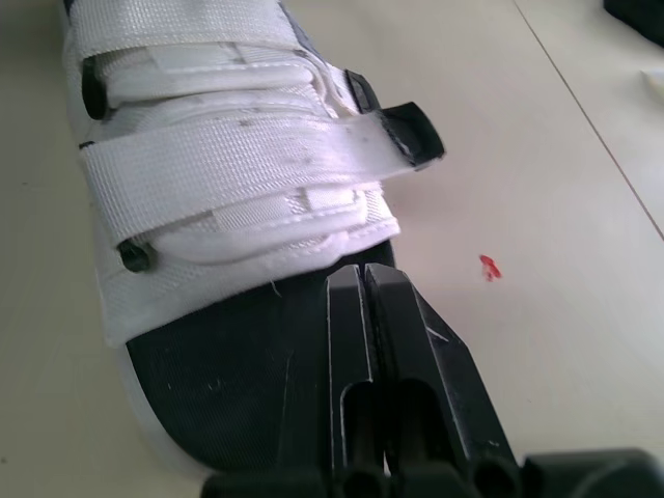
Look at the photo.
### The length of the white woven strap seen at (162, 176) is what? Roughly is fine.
9cm.

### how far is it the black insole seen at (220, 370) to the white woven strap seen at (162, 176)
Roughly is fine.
5cm.

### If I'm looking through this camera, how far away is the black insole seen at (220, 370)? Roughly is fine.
10cm.

